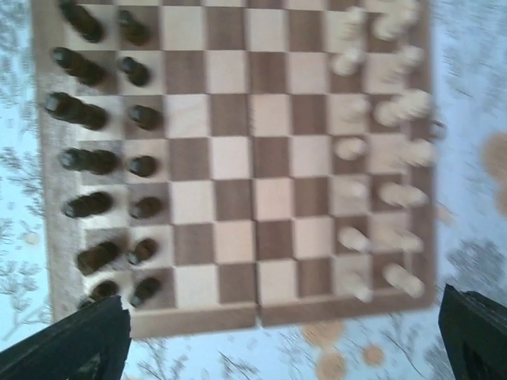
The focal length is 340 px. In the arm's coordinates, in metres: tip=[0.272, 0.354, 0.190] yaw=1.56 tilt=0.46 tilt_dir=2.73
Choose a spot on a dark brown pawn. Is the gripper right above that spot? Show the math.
Dark brown pawn: pixel (148, 286)
Where the gripper would land: (254, 234)
Error right in the image ≈ -0.076 m
Error up in the image ≈ -0.035 m
Image right, in the arm's axes = (cos(yaw), sin(yaw)) = (cos(1.56), sin(1.56)) = (0.011, 1.000)
Image up, in the arm's axes = (-sin(yaw), cos(yaw)) = (-1.000, 0.011)
Move = error right × image right + error up × image up = -0.076 × (0.011, 1.000) + (-0.035) × (-1.000, 0.011) = (0.034, -0.076) m
Goal = tip + move = (0.272, 0.354) + (0.034, -0.076) = (0.306, 0.278) m
Distance to move = √(0.034² + (-0.076)²) = 0.083 m
Lined up (within 0.02 m)? 0.083 ≥ 0.02, so no
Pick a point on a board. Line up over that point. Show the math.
Board: pixel (249, 95)
Where the gripper would land: (254, 234)
Error right in the image ≈ -0.002 m
Error up in the image ≈ 0.101 m
Image right, in the arm's axes = (cos(yaw), sin(yaw)) = (cos(1.56), sin(1.56)) = (0.011, 1.000)
Image up, in the arm's axes = (-sin(yaw), cos(yaw)) = (-1.000, 0.011)
Move = error right × image right + error up × image up = -0.002 × (0.011, 1.000) + 0.101 × (-1.000, 0.011) = (-0.101, -0.001) m
Goal = tip + move = (0.272, 0.354) + (-0.101, -0.001) = (0.171, 0.353) m
Distance to move = √((-0.101)² + (-0.001)²) = 0.101 m
Lined up to begin with (within 0.02 m)? 0.101 ≥ 0.02, so no
